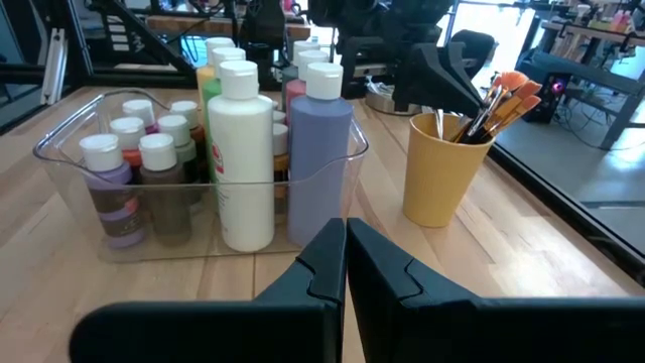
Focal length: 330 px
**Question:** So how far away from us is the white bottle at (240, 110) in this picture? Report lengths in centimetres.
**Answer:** 22.9 cm

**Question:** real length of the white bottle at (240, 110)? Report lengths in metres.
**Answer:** 0.163 m

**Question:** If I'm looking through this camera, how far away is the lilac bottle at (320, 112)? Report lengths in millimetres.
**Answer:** 241 mm

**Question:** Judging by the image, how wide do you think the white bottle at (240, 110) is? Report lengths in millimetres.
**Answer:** 45 mm

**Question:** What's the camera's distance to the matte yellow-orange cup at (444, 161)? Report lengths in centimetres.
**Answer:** 30.2 cm

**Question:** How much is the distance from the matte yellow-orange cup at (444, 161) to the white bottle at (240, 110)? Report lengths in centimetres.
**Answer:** 18.9 cm

